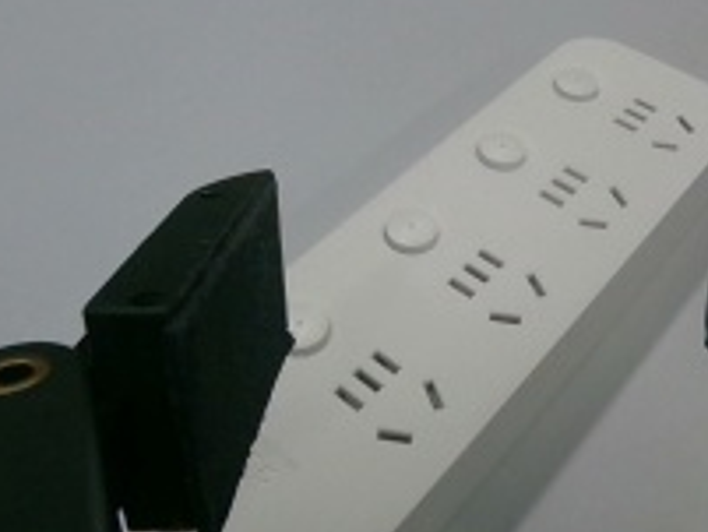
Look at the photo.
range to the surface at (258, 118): 29.1 cm
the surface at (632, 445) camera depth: 19.6 cm
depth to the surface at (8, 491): 6.3 cm
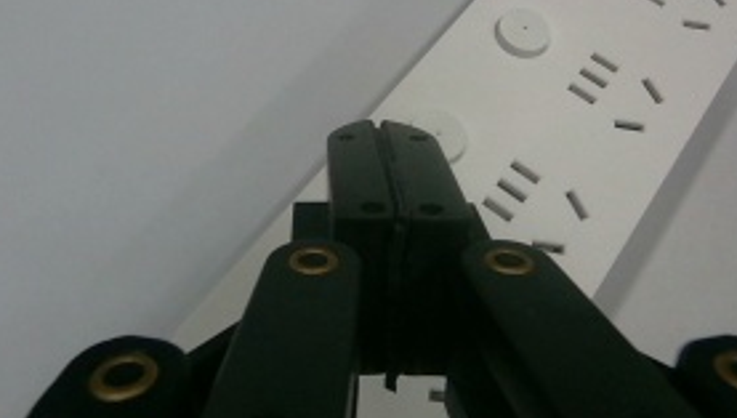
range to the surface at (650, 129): 15.0 cm
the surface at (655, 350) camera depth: 15.9 cm
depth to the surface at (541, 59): 15.5 cm
